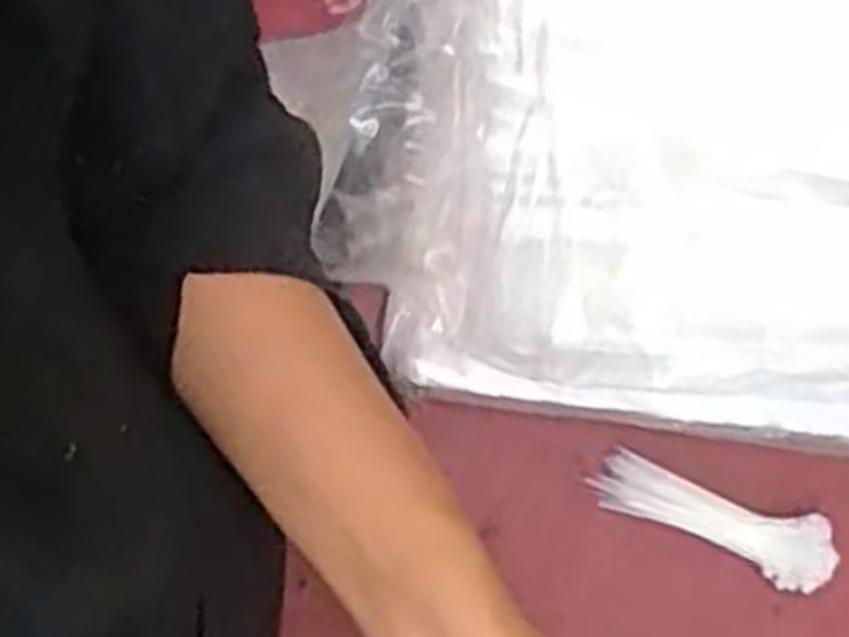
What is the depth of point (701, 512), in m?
0.59
